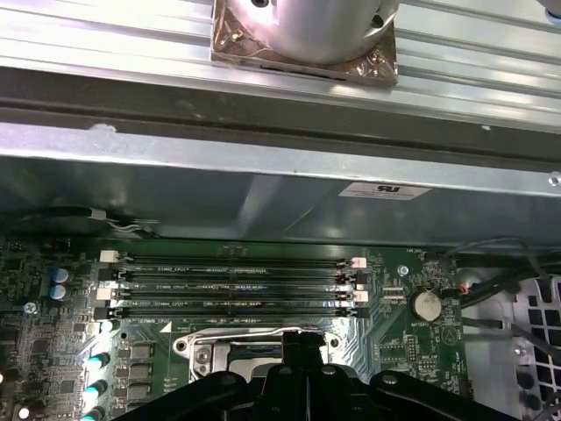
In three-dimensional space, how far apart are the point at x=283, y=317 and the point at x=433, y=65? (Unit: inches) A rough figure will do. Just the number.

11

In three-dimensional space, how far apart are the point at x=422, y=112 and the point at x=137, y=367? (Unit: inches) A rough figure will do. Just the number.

12

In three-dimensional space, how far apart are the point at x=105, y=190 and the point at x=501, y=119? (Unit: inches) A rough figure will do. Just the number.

14

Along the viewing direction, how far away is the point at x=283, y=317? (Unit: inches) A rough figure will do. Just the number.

9

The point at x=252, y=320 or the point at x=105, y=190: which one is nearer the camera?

point at x=105, y=190

